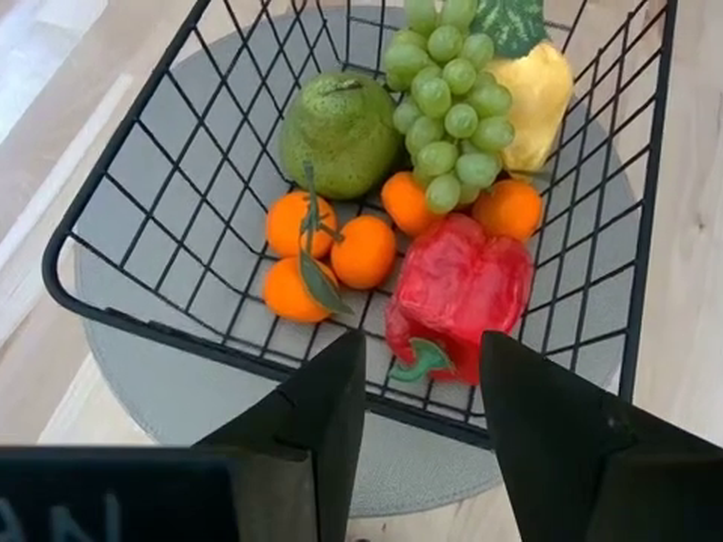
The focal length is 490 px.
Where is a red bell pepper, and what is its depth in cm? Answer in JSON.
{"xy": [461, 294], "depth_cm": 24.9}
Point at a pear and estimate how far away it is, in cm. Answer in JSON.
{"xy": [338, 134], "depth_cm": 28.4}
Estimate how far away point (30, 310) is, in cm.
31.3
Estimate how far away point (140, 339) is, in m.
0.306
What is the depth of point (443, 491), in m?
0.280
